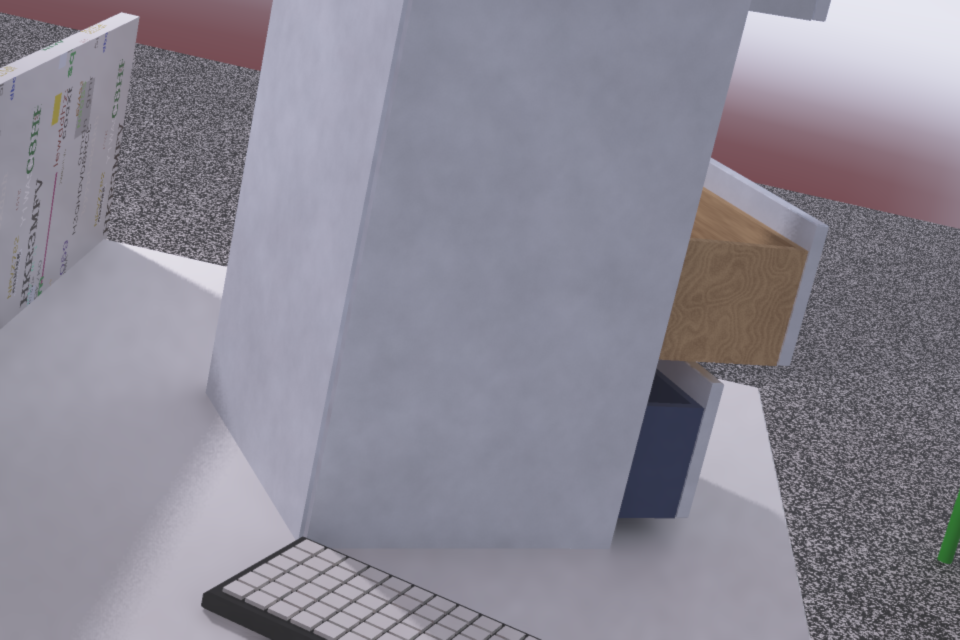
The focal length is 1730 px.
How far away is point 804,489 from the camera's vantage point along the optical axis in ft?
11.373

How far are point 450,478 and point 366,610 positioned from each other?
6.62 inches

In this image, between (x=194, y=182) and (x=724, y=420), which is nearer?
(x=724, y=420)

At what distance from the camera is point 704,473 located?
5.426ft

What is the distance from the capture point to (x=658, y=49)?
129.0 cm

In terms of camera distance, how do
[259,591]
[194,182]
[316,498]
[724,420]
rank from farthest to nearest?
[194,182] → [724,420] → [316,498] → [259,591]

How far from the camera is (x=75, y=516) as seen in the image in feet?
4.276

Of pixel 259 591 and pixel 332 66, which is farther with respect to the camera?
pixel 332 66

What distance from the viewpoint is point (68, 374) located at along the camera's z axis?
1557 mm

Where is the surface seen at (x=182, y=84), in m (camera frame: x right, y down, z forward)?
(-0.986, -0.781, 5.745)

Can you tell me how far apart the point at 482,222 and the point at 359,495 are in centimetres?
23.3

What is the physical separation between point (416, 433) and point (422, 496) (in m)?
0.056

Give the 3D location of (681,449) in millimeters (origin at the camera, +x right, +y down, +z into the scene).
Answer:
(171, 110, 1471)

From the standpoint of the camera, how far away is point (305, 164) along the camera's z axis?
1.372 meters

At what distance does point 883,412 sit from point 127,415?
111.26 inches

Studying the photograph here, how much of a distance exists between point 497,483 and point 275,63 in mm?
400

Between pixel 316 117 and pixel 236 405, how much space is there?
285 mm

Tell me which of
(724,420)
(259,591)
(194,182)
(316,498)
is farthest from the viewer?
(194,182)

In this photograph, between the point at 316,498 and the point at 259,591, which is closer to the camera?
the point at 259,591

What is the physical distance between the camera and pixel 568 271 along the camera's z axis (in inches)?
52.43

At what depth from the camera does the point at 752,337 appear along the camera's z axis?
145.6cm

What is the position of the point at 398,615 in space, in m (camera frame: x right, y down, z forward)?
(-0.058, 0.209, 1.228)

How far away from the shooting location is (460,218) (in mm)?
1279
